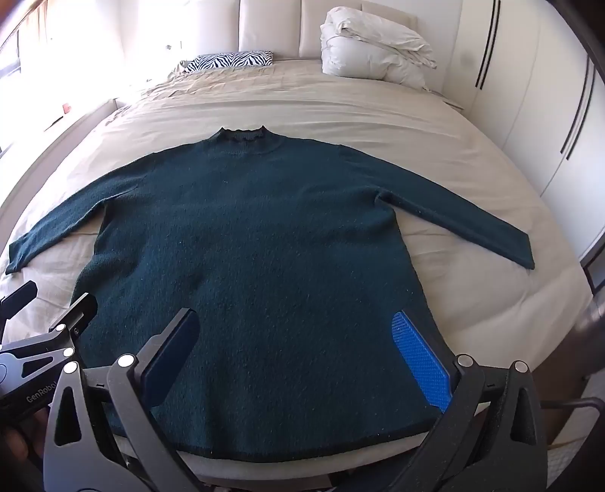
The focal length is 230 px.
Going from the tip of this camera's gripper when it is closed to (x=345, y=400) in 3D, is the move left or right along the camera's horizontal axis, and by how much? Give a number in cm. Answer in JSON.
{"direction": "right", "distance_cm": 4.6}

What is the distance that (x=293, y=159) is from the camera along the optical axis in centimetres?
43.1

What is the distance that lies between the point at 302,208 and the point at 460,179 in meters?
0.410

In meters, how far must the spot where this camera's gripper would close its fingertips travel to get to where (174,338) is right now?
0.070

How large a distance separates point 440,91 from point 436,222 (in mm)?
2173

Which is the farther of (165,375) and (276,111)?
(276,111)

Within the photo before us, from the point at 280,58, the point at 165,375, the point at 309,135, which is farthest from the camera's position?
the point at 280,58

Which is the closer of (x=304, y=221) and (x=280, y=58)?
(x=304, y=221)

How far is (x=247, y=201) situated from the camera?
0.348 meters

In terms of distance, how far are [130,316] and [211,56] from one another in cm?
171.3

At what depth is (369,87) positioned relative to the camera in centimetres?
90.2

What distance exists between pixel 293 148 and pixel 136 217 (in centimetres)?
33.0

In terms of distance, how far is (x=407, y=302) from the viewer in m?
0.258

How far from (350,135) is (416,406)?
22.42 inches

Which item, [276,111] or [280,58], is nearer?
[276,111]

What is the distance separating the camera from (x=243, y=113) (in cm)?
59.8

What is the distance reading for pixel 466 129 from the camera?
0.719 m

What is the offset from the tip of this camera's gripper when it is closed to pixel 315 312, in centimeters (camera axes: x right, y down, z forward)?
(1.9, 3.5, 12.6)

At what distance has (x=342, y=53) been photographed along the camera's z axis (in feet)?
3.056

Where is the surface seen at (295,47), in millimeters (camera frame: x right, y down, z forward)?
(-10, -1466, 1286)

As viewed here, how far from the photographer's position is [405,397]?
0.192 m

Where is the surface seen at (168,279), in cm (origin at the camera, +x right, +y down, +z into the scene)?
(-16.3, 4.1, 26.7)

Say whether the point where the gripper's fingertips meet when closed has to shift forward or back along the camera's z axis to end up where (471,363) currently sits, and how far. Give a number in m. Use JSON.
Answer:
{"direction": "back", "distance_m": 0.069}

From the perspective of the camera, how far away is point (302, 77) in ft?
3.154

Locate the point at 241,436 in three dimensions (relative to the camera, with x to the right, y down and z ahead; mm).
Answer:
(-54, 182, 169)

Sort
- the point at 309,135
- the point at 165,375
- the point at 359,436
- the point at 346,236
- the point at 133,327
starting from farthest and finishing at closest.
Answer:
the point at 309,135, the point at 346,236, the point at 133,327, the point at 359,436, the point at 165,375

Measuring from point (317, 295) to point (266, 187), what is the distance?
199 millimetres
